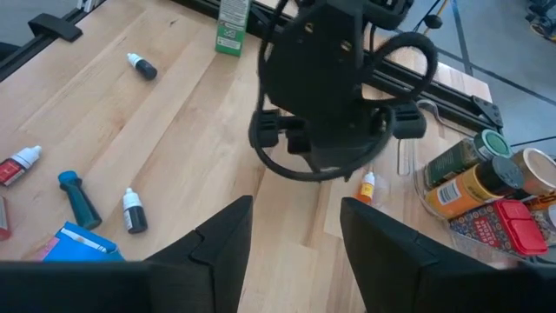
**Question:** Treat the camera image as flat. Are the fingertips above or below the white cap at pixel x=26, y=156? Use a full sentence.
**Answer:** The fingertips appear below the white cap at pixel x=26, y=156 in the camera image.

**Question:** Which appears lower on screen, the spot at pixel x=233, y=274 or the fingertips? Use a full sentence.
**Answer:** The spot at pixel x=233, y=274 is lower in the frame.

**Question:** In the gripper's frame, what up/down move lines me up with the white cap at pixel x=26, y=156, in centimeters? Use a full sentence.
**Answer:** The up/down move of the end effector in its own frame that lines it up with the white cap at pixel x=26, y=156 is 4.4 cm down.

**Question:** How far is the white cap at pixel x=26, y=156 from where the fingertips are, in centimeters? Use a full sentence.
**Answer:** The distance separating the white cap at pixel x=26, y=156 from the fingertips is 31.9 cm.

